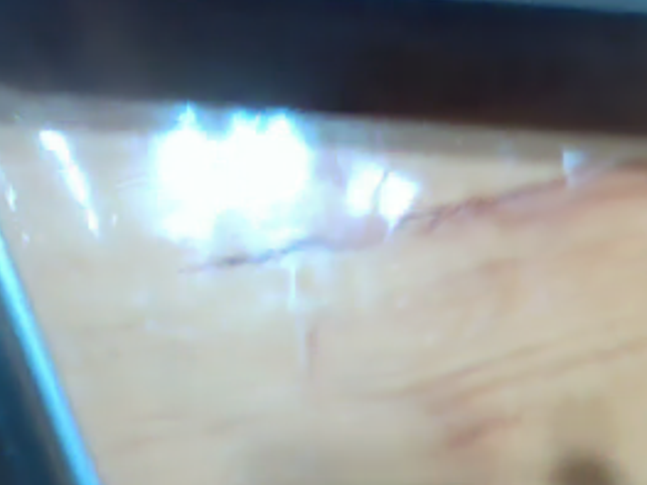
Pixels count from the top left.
Q: What's the depth of the spot at pixel (468, 385) in this frame?
A: Approx. 45.8cm.
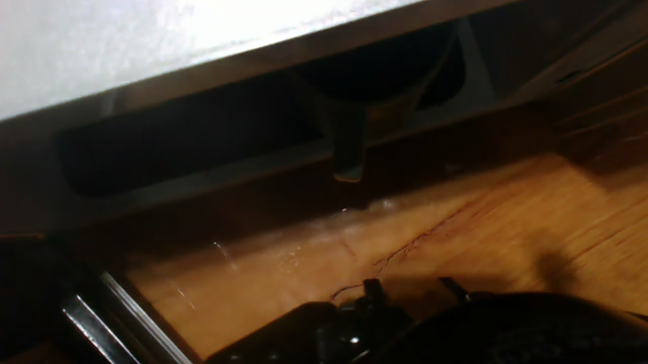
Q: What's the depth of the spot at pixel (324, 182) in this frame?
A: Approx. 35.2cm.
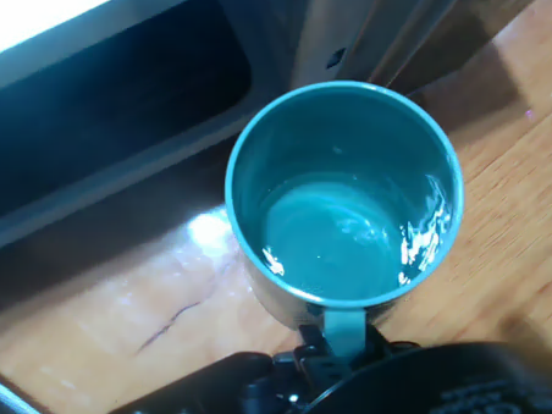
Q: What's the depth of the spot at pixel (215, 112) in this frame?
A: Approx. 36.7cm.
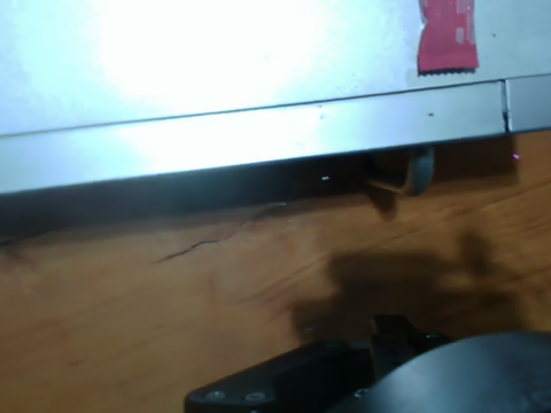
Q: What's the depth of the spot at pixel (354, 317) in this frame?
A: Approx. 50.3cm.
